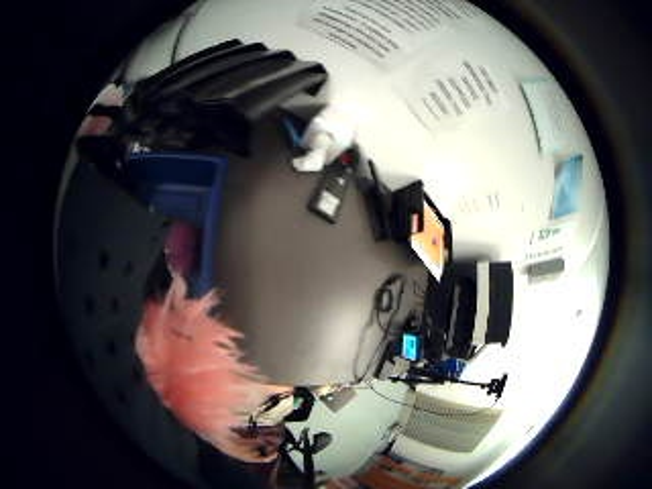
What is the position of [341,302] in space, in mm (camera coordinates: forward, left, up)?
(402, -28, -184)

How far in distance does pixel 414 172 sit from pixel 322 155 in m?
0.36

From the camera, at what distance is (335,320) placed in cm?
37.9

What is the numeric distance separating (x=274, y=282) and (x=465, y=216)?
0.86 metres

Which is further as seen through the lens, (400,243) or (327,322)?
(400,243)

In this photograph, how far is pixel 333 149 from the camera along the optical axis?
37.9 centimetres

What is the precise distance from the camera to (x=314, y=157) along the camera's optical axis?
37.7 cm

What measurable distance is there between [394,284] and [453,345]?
2.512ft

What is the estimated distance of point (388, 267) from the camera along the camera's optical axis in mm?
535

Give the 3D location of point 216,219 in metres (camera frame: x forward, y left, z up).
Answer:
(0.271, 0.236, 0.035)

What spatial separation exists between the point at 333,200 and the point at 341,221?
0.226 ft

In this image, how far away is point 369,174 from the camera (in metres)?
0.56

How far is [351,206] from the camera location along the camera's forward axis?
0.49 metres

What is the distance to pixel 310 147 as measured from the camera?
39.5 cm

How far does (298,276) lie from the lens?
1.152 feet

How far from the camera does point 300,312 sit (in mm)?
334

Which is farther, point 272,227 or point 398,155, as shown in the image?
point 398,155

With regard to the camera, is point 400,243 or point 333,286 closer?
point 333,286

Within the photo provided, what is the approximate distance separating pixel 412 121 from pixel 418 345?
0.75 metres

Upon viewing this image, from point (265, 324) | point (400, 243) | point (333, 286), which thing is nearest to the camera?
point (265, 324)

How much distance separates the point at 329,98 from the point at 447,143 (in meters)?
0.39

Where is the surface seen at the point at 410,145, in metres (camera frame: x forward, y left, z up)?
(0.427, -0.263, 0.299)

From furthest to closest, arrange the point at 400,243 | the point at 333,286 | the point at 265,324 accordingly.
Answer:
the point at 400,243
the point at 333,286
the point at 265,324
